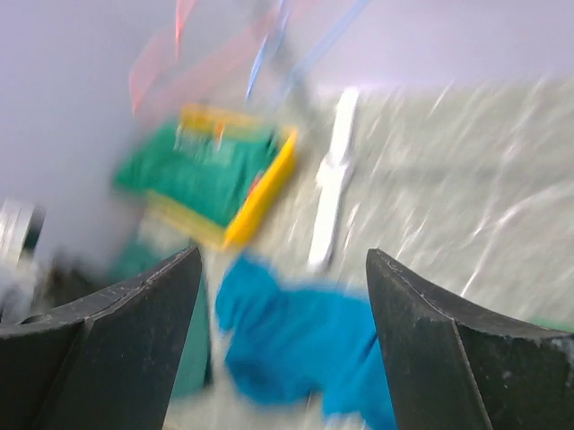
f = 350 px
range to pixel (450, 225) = 53.2 cm
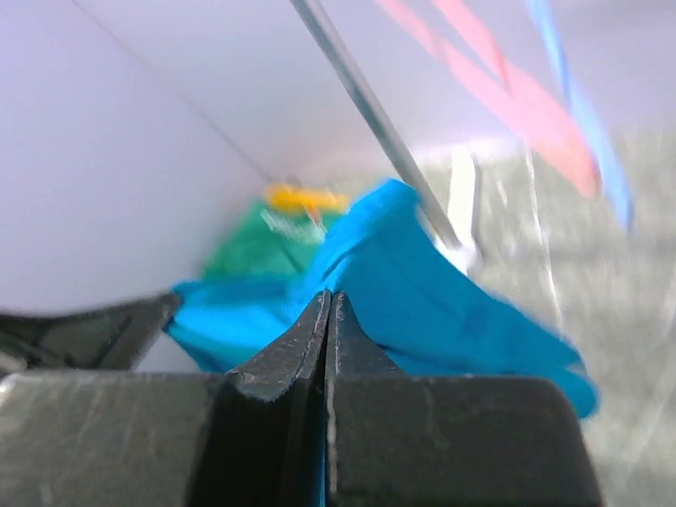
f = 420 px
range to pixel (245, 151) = 94.4 cm
